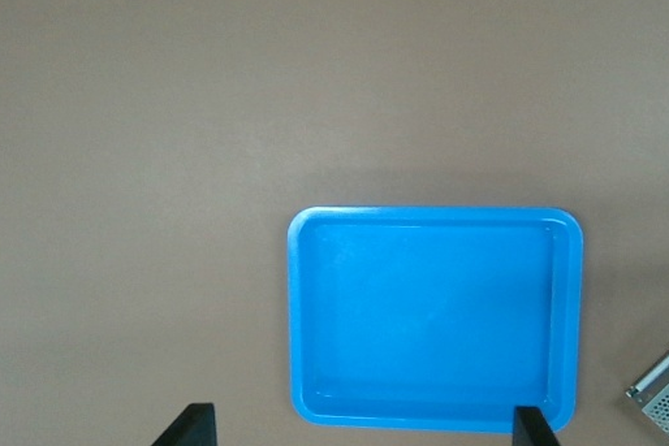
**For my lab report, what is the width of the blue tray at (436,315) in m? A rough figure will do. Digits only.**
0.34

**The blue tray at (436,315) — depth in m? A rough figure will do. Digits only.**
0.61

